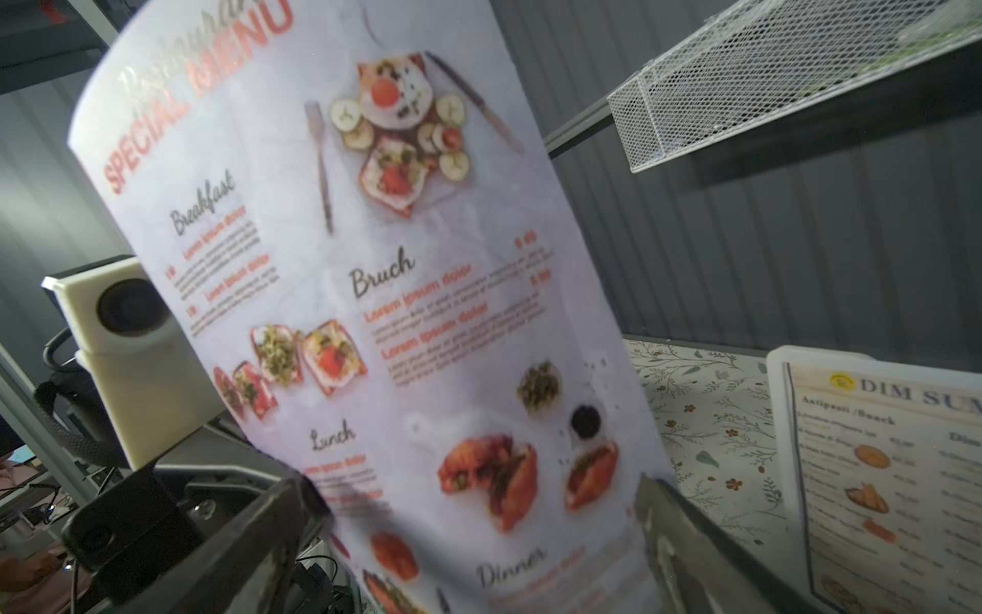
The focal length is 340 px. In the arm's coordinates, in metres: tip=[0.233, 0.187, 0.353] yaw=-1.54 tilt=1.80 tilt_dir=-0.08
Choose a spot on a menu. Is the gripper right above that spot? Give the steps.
Menu: at (308, 150)
Where the gripper would land: (478, 498)
Offset right in the picture ≈ 0.004 m
Offset up in the picture ≈ -0.003 m
Picture right, in the arm's axes = (cos(yaw), sin(yaw)) = (cos(-1.54), sin(-1.54)) = (0.031, -1.000)
Picture up, in the arm's axes = (-sin(yaw), cos(yaw)) = (1.000, 0.031)
Move = offset right * picture right + offset up * picture up = 0.004 * (0.031, -1.000) + (-0.003) * (1.000, 0.031) = (-0.003, -0.004) m
Target = tip + move = (0.233, 0.187) + (-0.003, -0.004) = (0.230, 0.183) m
Length of the move = sqrt((-0.003)^2 + (-0.004)^2) = 0.005 m
Lined up (within 0.02 m)? 0.005 < 0.02, so yes
